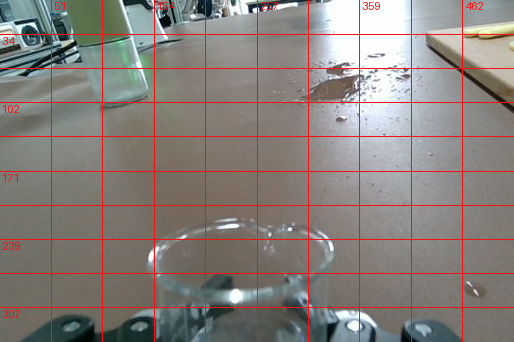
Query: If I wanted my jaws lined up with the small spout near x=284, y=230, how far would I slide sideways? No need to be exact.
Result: right: 9 millimeters
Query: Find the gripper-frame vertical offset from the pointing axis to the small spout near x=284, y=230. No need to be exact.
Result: up: 18 millimeters
